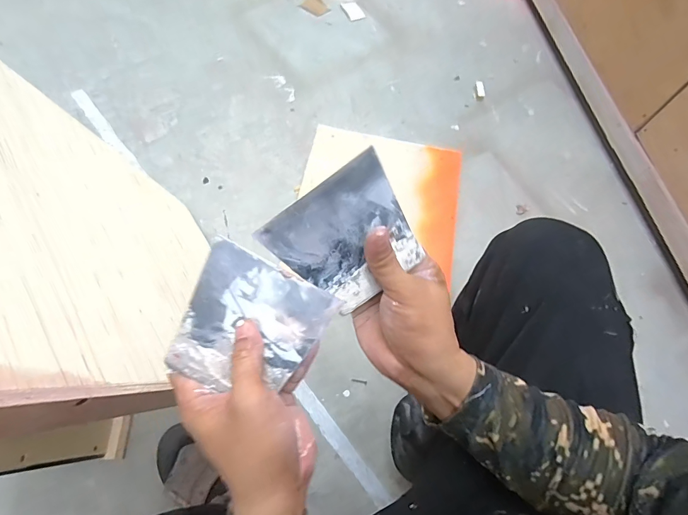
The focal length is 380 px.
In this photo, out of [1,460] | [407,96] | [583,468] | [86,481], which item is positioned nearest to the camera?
[583,468]

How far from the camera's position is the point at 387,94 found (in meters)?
1.047

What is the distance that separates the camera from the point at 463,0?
1215 mm

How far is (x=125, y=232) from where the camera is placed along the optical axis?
19.79 inches

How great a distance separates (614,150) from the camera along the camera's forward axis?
0.980 metres

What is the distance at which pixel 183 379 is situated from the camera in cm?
27.7

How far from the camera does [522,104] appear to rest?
107.7 cm

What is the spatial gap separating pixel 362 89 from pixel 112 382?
3.092 ft

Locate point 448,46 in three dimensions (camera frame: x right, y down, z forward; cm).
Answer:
(30.9, -62.6, 113.7)

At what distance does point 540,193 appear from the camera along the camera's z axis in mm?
984

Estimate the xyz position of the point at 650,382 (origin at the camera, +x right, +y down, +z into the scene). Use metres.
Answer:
(0.630, 0.257, 0.788)

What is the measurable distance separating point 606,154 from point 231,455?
114.3cm

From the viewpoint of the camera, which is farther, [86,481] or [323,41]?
[323,41]

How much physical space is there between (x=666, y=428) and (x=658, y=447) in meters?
0.610

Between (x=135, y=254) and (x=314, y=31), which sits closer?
(x=135, y=254)

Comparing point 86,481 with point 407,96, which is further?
point 407,96

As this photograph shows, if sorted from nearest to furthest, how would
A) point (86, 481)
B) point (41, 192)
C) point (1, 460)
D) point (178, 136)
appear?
point (41, 192) → point (1, 460) → point (86, 481) → point (178, 136)

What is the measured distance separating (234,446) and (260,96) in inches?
38.22

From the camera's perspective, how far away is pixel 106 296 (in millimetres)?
373

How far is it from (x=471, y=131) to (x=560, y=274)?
0.719 m

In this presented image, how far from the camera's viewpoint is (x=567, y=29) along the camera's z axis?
108.5cm

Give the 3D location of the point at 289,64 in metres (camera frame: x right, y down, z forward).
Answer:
(-0.149, -0.534, 1.064)

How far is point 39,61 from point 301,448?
1188 millimetres
